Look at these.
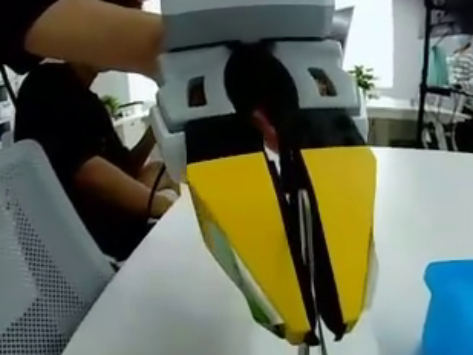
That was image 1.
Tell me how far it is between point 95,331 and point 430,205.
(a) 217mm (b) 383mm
b
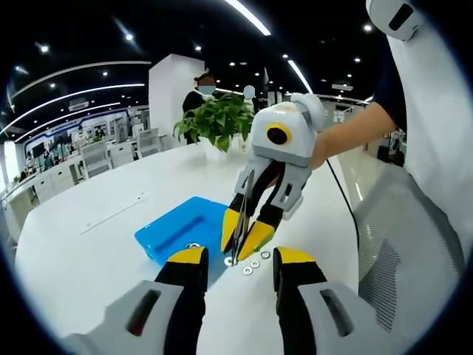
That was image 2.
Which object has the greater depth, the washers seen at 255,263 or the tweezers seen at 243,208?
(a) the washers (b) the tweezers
a
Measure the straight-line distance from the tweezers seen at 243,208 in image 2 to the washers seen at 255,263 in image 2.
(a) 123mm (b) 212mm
a
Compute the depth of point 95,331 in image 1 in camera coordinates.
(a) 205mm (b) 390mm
a
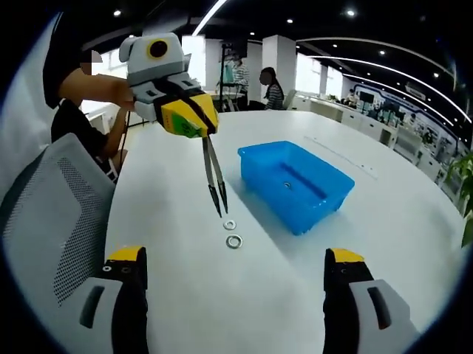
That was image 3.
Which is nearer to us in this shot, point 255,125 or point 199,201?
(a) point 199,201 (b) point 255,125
a
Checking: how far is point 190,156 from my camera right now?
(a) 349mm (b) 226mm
a
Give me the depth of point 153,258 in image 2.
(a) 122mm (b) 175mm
b
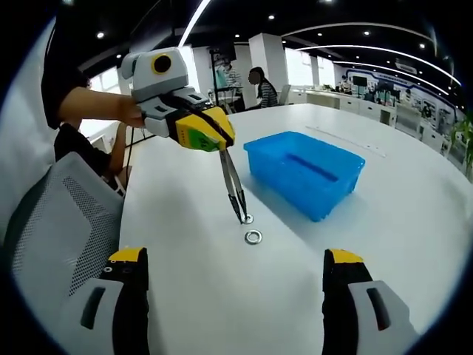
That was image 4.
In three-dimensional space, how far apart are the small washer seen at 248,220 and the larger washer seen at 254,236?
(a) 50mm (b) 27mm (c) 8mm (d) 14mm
b
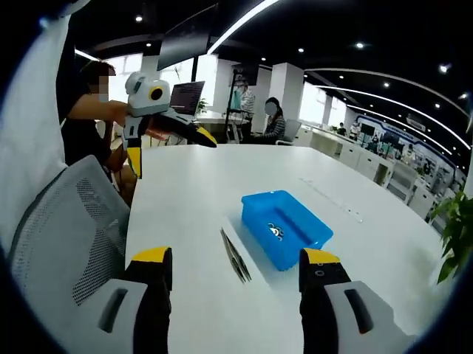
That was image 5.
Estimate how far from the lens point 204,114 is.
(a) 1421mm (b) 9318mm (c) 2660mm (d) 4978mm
c
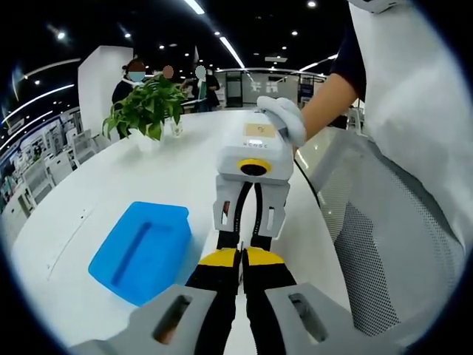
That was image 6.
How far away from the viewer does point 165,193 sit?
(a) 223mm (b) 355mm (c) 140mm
b
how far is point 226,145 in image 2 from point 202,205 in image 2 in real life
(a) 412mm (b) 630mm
a
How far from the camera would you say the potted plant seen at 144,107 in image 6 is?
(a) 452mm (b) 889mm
a
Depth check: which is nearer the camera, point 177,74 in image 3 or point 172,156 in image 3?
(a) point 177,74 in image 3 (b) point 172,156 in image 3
a
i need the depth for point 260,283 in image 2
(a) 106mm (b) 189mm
b
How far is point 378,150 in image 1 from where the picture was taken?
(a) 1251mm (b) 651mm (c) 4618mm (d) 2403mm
b
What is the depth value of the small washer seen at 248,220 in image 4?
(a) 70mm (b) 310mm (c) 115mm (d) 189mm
d
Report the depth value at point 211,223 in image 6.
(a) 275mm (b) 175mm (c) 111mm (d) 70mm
a
